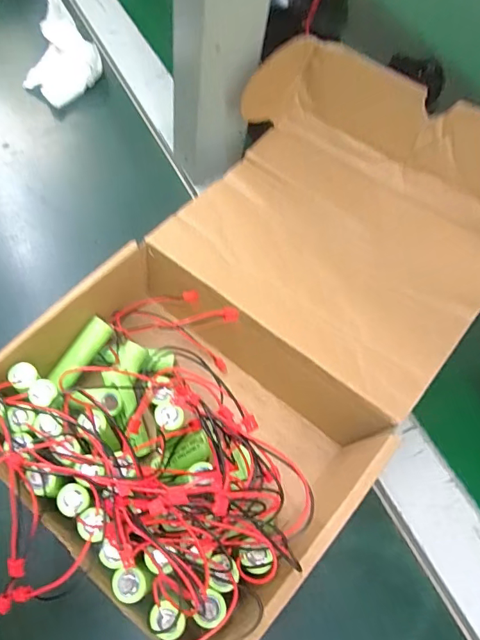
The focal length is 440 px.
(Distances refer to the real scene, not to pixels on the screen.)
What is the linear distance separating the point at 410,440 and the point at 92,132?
0.324 meters

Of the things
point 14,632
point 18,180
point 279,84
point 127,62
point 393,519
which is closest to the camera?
point 14,632

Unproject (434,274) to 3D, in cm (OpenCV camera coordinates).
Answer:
(9.8, -2.1, 26.6)

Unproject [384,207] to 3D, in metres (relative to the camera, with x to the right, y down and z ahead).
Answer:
(0.078, -0.063, 0.286)

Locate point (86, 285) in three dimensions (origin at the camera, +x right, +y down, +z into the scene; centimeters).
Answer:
(-8.5, -1.7, 22.3)

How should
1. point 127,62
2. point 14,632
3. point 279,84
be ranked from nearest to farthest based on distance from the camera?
point 14,632, point 279,84, point 127,62

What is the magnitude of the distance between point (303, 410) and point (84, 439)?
13.0cm

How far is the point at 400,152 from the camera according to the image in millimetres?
285

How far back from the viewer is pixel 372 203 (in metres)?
0.286

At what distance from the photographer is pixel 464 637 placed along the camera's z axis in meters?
0.226

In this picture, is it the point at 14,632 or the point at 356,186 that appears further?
the point at 356,186

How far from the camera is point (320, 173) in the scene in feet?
0.947

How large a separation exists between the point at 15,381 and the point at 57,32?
0.322m

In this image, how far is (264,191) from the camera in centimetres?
28.1

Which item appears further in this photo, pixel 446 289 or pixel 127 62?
pixel 127 62

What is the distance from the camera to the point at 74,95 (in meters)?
0.367

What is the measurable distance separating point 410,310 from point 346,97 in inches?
5.22

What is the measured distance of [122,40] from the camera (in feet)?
1.351

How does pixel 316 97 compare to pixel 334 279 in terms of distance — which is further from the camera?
pixel 316 97

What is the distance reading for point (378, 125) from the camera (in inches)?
11.20

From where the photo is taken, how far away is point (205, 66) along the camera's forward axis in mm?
268

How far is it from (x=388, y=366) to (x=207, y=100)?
0.198 m

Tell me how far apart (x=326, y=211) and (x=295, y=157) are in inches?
1.66
